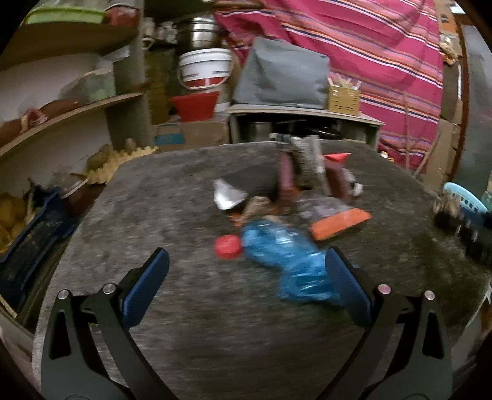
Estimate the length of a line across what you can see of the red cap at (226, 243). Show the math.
Real size: about 2.8 cm
Edges: (225, 235), (230, 259)
Size in pixels = sqrt((230 - 225)^2 + (259 - 235)^2) = 25 px
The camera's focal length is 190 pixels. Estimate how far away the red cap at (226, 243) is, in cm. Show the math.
Depth = focal length * real size / size in pixels = 190 * 2.8 / 25 = 21.3 cm
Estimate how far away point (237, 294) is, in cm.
16.3
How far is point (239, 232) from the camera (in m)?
0.23
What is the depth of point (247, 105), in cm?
90.2
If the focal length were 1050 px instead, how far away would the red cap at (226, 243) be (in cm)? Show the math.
Depth = focal length * real size / size in pixels = 1050 * 2.8 / 25 = 117.6 cm
